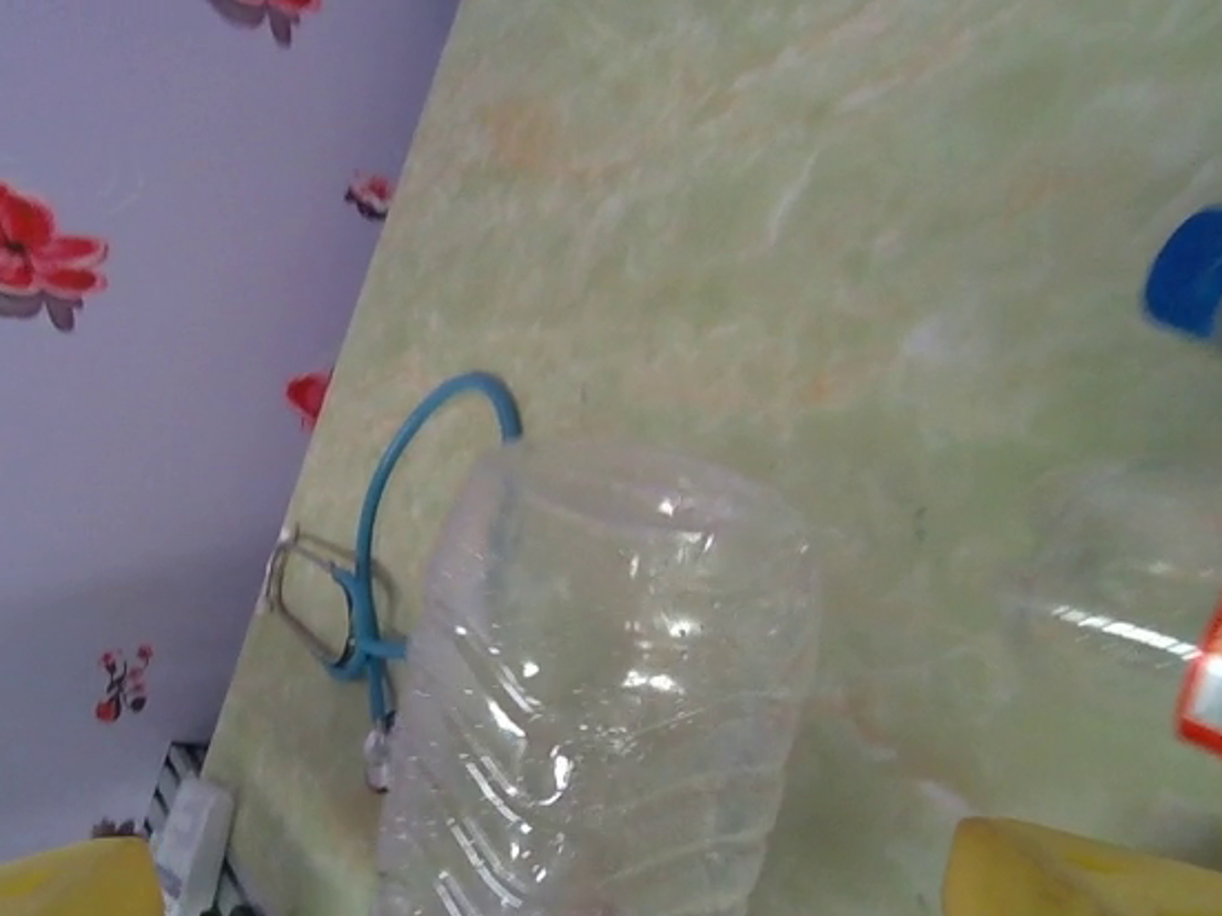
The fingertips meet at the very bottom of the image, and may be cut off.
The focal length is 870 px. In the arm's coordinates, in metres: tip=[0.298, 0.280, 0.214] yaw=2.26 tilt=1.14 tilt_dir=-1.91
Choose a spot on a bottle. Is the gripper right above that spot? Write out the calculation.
Bottle: at (575, 843)
Where the gripper would land: (1155, 904)
Offset right in the picture ≈ -0.025 m
Offset up in the picture ≈ 0.008 m
Picture right, in the arm's axes = (cos(yaw), sin(yaw)) = (cos(2.26), sin(2.26)) = (-0.636, 0.772)
Picture up, in the arm's axes = (-sin(yaw), cos(yaw)) = (-0.772, -0.636)
Move = offset right · picture right + offset up · picture up = -0.025 · (-0.636, 0.772) + 0.008 · (-0.772, -0.636) = (0.010, -0.024) m
Goal = tip + move = (0.298, 0.280) + (0.010, -0.024) = (0.308, 0.256) m
Distance to move = √(0.010² + (-0.024)²) = 0.026 m
Lined up (within 0.02 m)? 0.026 ≥ 0.02, so no
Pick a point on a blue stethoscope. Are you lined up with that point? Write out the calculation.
Blue stethoscope: at (367, 653)
Where the gripper would land: (1155, 904)
Offset right in the picture ≈ -0.352 m
Offset up in the picture ≈ 0.153 m
Picture right, in the arm's axes = (cos(yaw), sin(yaw)) = (cos(2.26), sin(2.26)) = (-0.636, 0.772)
Picture up, in the arm's axes = (-sin(yaw), cos(yaw)) = (-0.772, -0.636)
Move = offset right · picture right + offset up · picture up = -0.352 · (-0.636, 0.772) + 0.153 · (-0.772, -0.636) = (0.106, -0.369) m
Goal = tip + move = (0.298, 0.280) + (0.106, -0.369) = (0.404, -0.089) m
Distance to move = √(0.106² + (-0.369)²) = 0.384 m
Lined up (within 0.02 m)? 0.384 ≥ 0.02, so no
